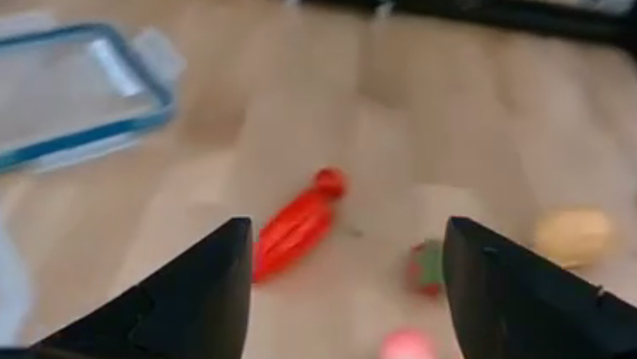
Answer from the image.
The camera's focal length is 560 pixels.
- I'd like the distance from the camera to the spot at pixel [397, 18]. A rough figure will do.
- roughly 0.66 m
- which of the spot at pixel [217, 332] and the spot at pixel [121, 78] does the camera see from farther away
- the spot at pixel [121, 78]
- What's the depth of the spot at pixel [299, 227] in this frame? A rough figure will do.
- roughly 0.35 m
- What distance separates the spot at pixel [515, 213] from the camera? A rough figure will do.
- roughly 0.43 m
- Please give distance of the spot at pixel [479, 85] from the spot at pixel [397, 18]. A rough figure will do.
- roughly 0.15 m
- Depth estimate for the spot at pixel [409, 162], please. A rough figure will do.
- roughly 0.45 m
- Need depth of the spot at pixel [479, 85] from the camera. A rough figure will do.
- roughly 0.57 m
- What's the distance between the spot at pixel [217, 332] and the spot at pixel [121, 78]? A rough figure will do.
- roughly 0.43 m
